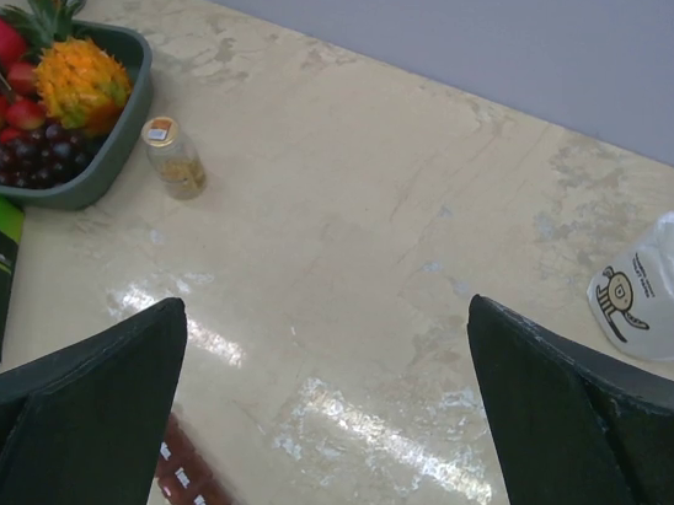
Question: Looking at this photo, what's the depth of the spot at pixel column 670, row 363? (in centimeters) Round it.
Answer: Approximately 47 centimeters.

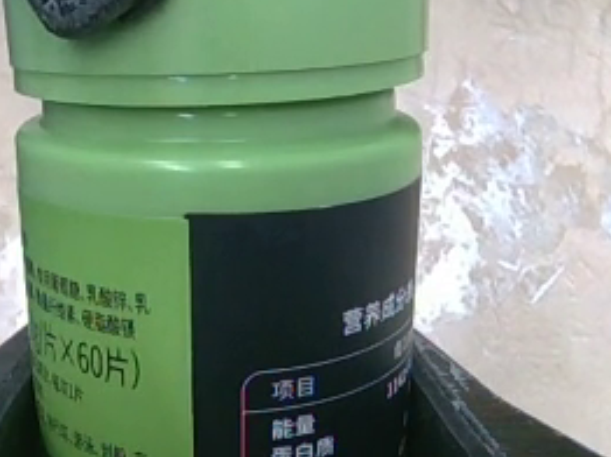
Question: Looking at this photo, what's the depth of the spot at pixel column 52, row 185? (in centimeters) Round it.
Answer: Approximately 10 centimeters.

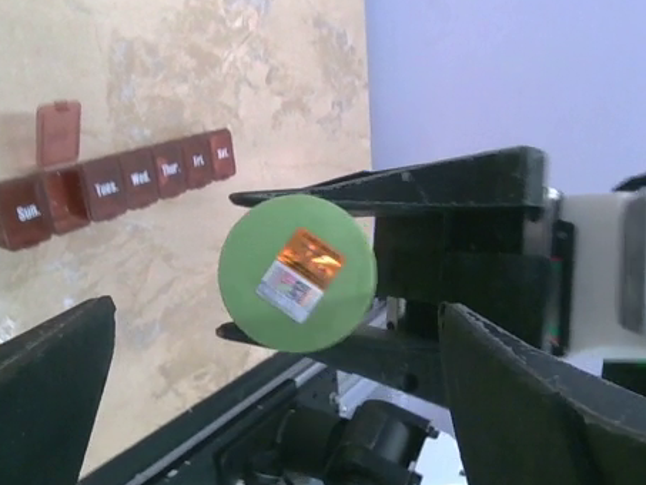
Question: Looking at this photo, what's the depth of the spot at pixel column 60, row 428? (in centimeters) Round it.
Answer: Approximately 11 centimeters.

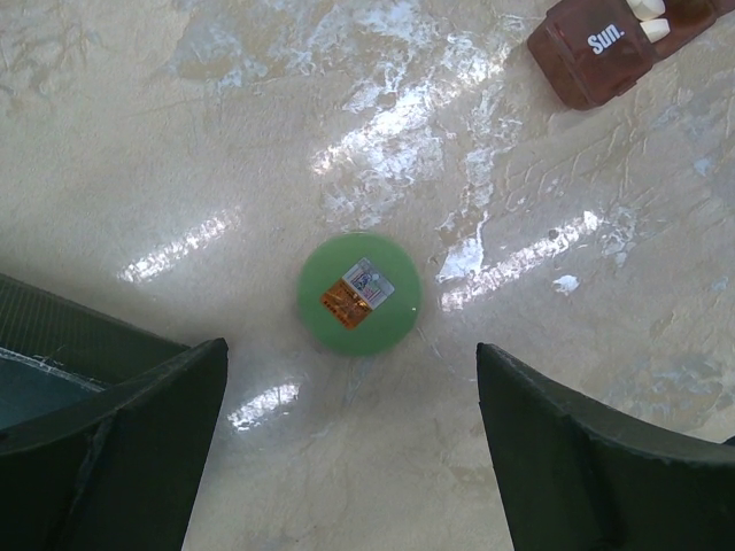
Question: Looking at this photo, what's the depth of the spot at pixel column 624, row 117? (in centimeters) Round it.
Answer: Approximately 19 centimeters.

